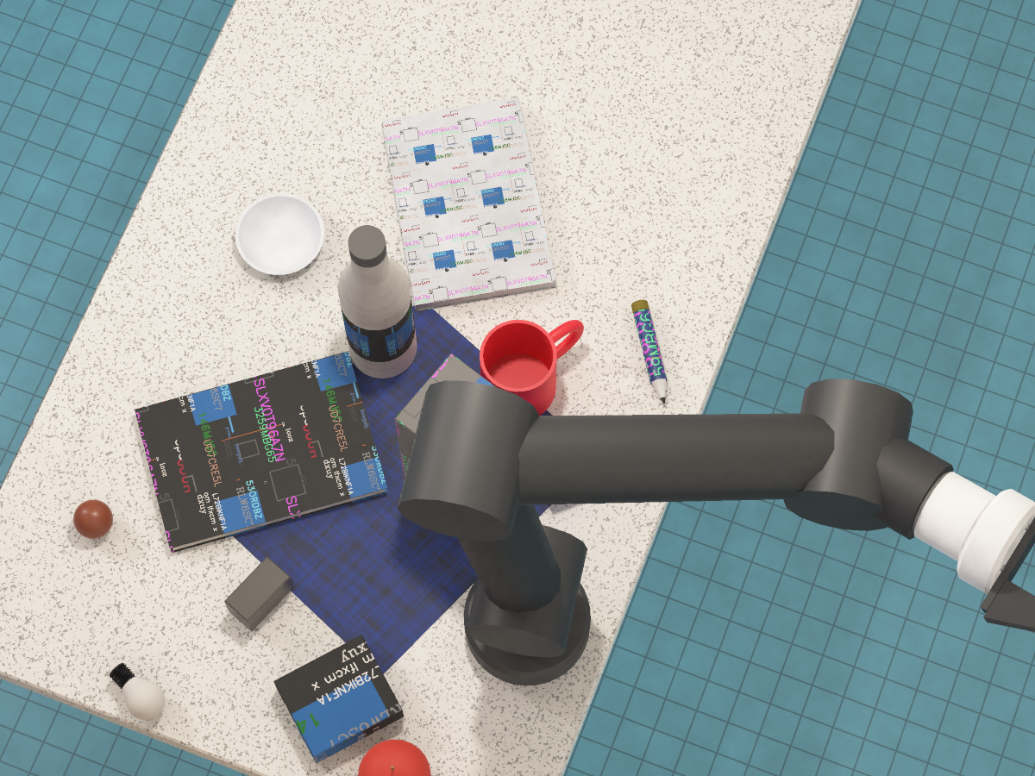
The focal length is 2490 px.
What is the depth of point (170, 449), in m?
2.156
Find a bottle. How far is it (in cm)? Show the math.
Location: (376, 307)
Opposite edges: (341, 306), (411, 296)
Size in pixels = √((411 − 341)² + (306 − 296)²) = 71 px
Real size ≈ 5.9 cm
Depth = focal length × real size / size in pixels = 2490 × 5.9 / 71 = 206.9 cm
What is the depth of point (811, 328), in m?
3.008
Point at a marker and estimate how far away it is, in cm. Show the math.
Location: (649, 347)
Opposite edges: (638, 300), (664, 403)
Size in pixels = √((664 − 638)² + (403 − 300)²) = 106 px
Real size ≈ 9.6 cm
Depth = focal length × real size / size in pixels = 2490 × 9.6 / 106 = 225.5 cm
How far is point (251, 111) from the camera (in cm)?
228.3
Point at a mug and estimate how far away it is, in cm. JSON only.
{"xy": [526, 359], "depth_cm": 219.3}
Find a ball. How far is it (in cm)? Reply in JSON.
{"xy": [93, 519], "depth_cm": 211.5}
